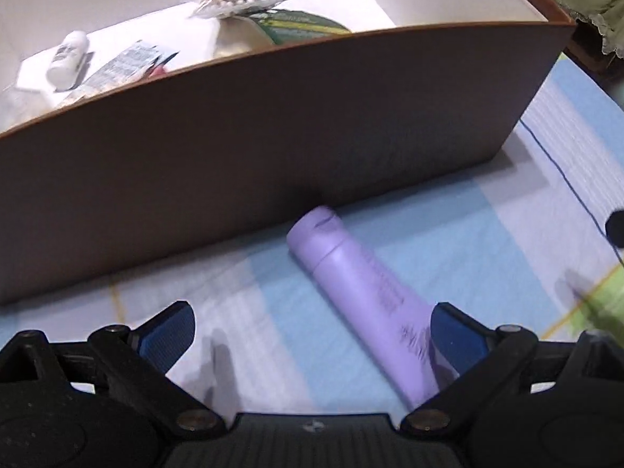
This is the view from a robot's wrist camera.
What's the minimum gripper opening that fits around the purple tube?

3.0 centimeters

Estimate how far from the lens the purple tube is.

16.9 centimeters

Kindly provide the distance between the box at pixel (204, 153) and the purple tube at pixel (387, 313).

10.3 centimeters

